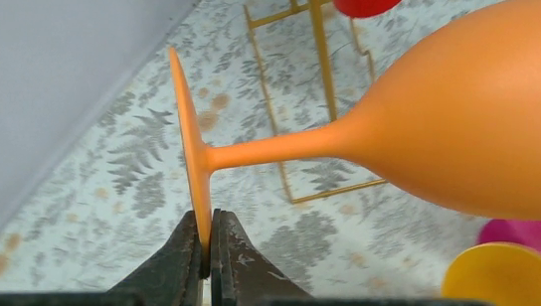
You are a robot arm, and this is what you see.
Measured from the camera, the point at x=252, y=289 is 79 millimeters away.
Measured from the camera, the point at x=135, y=152 is 652 millimeters away.
Measured from the camera, the point at x=192, y=237 is 110 millimeters away.
Measured from the camera, the point at x=451, y=82 is 133 millimeters away.
Measured from the camera, the point at x=345, y=82 is 636 millimeters away.
Measured from the camera, the point at x=393, y=144 is 140 millimeters away.
